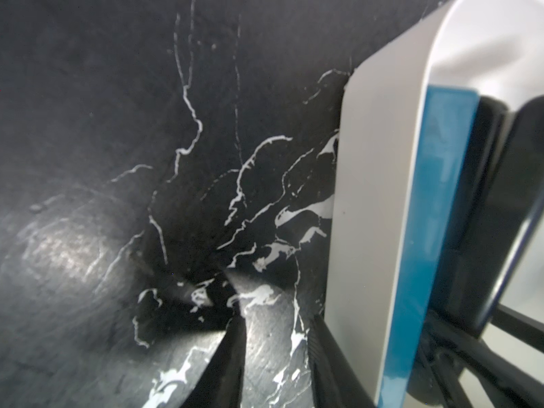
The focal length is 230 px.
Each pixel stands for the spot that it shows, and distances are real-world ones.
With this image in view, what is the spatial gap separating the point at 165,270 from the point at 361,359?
0.253 ft

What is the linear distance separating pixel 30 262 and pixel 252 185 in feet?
0.23

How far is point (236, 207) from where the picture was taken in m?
0.09

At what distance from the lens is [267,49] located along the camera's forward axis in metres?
0.08

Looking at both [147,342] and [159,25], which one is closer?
[159,25]

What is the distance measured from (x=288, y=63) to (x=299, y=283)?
0.284ft

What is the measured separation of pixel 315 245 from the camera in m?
0.10

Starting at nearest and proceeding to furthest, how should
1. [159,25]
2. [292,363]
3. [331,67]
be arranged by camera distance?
[159,25] → [331,67] → [292,363]

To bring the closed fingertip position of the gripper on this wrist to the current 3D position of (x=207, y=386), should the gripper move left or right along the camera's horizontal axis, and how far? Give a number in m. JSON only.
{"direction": "left", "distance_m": 0.021}

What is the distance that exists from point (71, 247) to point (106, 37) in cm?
5.8

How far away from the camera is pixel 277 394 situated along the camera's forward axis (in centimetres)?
11.9

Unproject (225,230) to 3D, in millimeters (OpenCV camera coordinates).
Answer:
(-18, 9, 88)

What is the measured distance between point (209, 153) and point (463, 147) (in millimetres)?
81

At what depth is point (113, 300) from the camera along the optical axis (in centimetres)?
8.0

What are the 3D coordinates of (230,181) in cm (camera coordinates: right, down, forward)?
(-1.5, -0.8, 8.5)

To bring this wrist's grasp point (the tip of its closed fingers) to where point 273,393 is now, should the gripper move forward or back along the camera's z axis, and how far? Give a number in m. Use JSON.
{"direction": "forward", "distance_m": 0.022}

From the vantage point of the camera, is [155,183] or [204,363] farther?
[204,363]

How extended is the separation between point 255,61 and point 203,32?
0.058ft

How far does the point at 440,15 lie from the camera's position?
5.2cm

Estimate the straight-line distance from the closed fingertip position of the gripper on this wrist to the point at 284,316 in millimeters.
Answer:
13

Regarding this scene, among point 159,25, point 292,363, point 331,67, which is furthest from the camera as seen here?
point 292,363

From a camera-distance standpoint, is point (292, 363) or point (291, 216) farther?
point (292, 363)

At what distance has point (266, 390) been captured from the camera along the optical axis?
0.12 metres

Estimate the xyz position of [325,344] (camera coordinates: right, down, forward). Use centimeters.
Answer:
(1.9, 4.6, 8.0)

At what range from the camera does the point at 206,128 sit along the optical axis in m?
0.08

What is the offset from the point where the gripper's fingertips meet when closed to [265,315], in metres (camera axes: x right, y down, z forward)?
(-0.007, -0.002, 0.008)

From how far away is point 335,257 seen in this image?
0.322ft
